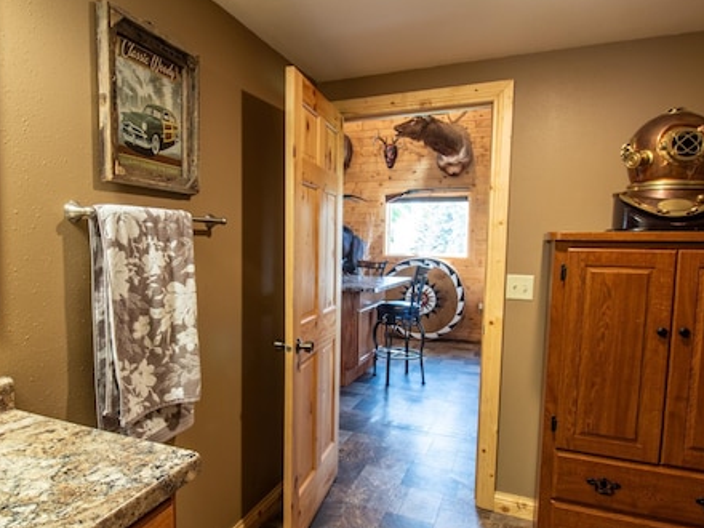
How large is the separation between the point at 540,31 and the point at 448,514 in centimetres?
228

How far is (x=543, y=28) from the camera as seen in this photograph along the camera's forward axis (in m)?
2.15

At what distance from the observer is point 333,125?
2.44 meters

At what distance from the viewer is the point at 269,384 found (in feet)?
7.60

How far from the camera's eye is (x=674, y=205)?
6.41 feet

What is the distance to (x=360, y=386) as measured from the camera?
4.55m

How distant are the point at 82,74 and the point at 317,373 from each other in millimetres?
1566

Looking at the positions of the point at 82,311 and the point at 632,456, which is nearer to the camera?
the point at 82,311

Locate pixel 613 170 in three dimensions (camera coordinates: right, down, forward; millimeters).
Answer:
(1157, -413, 2328)

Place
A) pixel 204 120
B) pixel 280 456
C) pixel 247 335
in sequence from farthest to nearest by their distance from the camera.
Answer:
pixel 280 456, pixel 247 335, pixel 204 120

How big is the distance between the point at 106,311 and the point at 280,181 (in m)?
1.35

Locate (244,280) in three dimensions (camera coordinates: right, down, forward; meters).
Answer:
(-0.48, 0.08, 2.05)

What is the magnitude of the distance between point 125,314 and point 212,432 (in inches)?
31.9

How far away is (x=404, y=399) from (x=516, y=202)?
237 centimetres

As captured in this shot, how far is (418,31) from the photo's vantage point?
2.13 meters

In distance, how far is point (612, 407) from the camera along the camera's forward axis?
1.94 m

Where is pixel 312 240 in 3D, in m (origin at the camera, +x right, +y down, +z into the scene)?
(-0.19, -0.10, 2.19)

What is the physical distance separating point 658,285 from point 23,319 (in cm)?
207

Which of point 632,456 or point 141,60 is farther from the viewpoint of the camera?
point 632,456

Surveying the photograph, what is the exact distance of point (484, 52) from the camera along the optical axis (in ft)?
7.83

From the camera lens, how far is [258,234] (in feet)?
7.12

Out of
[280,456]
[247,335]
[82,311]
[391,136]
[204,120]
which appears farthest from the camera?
[391,136]

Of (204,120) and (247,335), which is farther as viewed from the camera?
(247,335)
